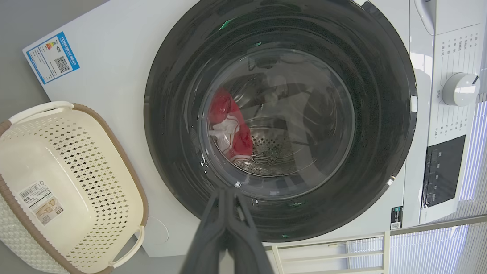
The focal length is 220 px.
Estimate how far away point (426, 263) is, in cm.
132.7
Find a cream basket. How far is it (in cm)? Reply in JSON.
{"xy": [59, 192], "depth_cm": 42.6}
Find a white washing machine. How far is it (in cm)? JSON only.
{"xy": [117, 58], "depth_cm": 37.2}
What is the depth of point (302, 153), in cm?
44.5
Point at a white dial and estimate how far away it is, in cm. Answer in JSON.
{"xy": [460, 89], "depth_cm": 31.6}
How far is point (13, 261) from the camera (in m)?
0.327
